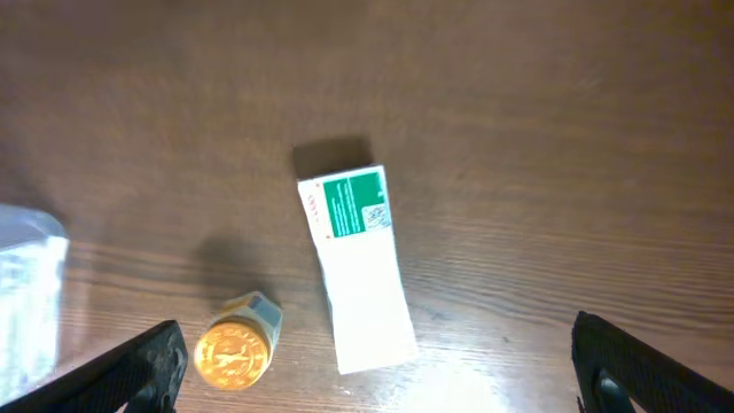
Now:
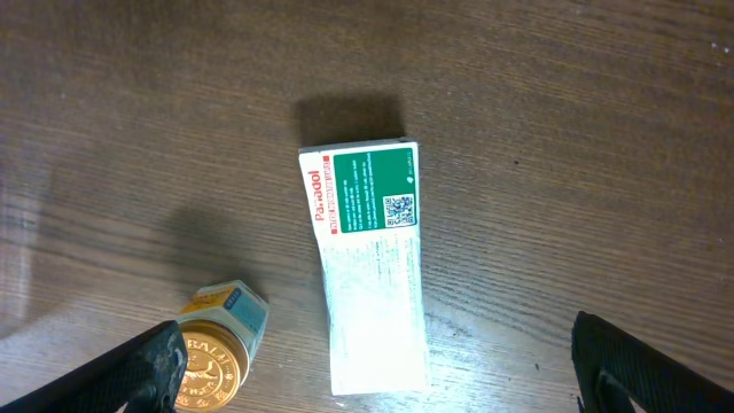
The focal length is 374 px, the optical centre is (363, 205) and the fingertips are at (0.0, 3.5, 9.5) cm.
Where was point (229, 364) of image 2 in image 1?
[259, 346]
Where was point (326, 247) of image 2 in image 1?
[322, 249]
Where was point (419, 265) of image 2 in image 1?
[396, 258]
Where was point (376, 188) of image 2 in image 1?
[356, 202]
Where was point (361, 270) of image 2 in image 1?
[351, 263]
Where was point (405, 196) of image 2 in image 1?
[378, 206]
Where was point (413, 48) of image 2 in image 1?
[372, 103]
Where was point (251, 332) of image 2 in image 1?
[271, 326]
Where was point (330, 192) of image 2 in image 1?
[323, 208]
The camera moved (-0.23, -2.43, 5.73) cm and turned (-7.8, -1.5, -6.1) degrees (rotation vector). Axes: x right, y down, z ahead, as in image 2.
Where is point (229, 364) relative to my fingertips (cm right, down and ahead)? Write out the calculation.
In image 1: (259, 346)
Lens distortion: small
Without the rotation = (259, 346) rotated by (7.8, 1.5, 6.1) degrees = (262, 279)
Parallax in y = 279 − 364 = -85 px
Pixels from centre = 279 − 205 = 74 px
Depth = (focal length × move down − pixels from centre × move ahead) ÷ parallax = (374 × (-2.43) − 74 × 5.73) ÷ (-85) = (-908.82 − 424.02) ÷ (-85) = -1332.84 ÷ (-85) = 15.7 cm
Right of the camera = (x − centre x) × depth ÷ focal length = (229 − 363) × 15.7 ÷ 374 = -5.6 cm
Down from the camera = (y − centre y) × depth ÷ focal length = (364 − 205) × 15.7 ÷ 374 = 6.7 cm
From the fingertips = (right, down, depth) − fingertips = (-5.6, 6.7, 15.7) − (0.0, 3.5, 9.5) = (-5.6, 3.2, 6.2) cm
Between the fingers? no
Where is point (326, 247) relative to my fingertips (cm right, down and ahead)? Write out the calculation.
In image 1: (322, 249)
Lens distortion: small
Without the rotation = (322, 249) rotated by (7.8, 1.5, 6.1) degrees = (330, 194)
Parallax in y = 194 − 247 = -53 px
Pixels from centre = 194 − 205 = -11 px
Depth = (focal length × move down − pixels from centre × move ahead) ÷ parallax = (374 × (-2.43) − (-11) × 5.73) ÷ (-53) = (-908.82 − (-63.03)) ÷ (-53) = -845.79 ÷ (-53) = 16.0 cm
Right of the camera = (x − centre x) × depth ÷ focal length = (326 − 363) × 16.0 ÷ 374 = -1.6 cm
Down from the camera = (y − centre y) × depth ÷ focal length = (247 − 205) × 16.0 ÷ 374 = 1.8 cm
From the fingertips = (right, down, depth) − fingertips = (-1.6, 1.8, 16.0) − (0.0, 3.5, 9.5) = (-1.6, -1.7, 6.5) cm
Between the fingers? no
